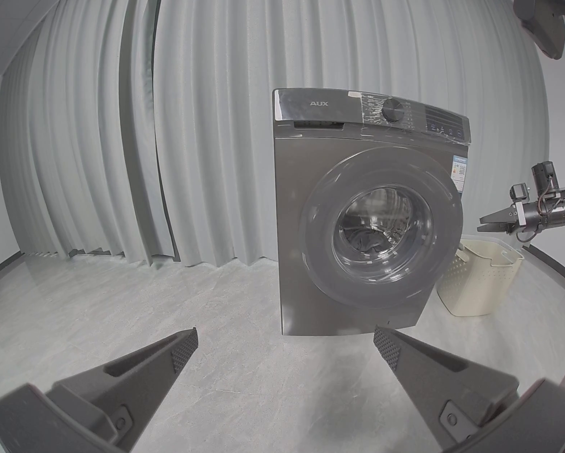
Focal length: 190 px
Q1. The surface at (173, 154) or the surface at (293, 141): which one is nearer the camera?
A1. surface at (293, 141)

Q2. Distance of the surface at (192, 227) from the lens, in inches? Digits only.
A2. 45.4

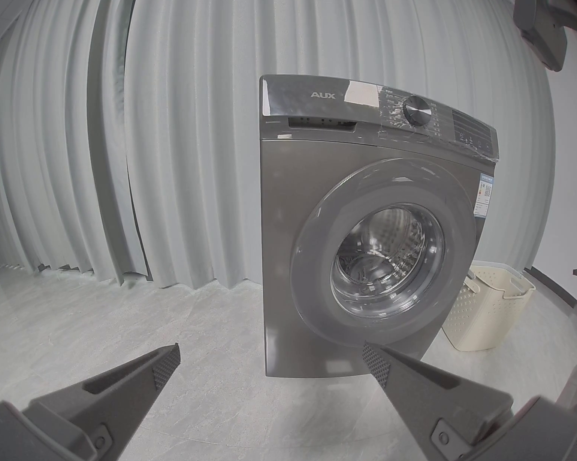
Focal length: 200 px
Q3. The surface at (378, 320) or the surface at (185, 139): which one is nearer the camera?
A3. surface at (378, 320)

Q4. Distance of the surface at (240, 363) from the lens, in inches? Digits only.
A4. 24.5

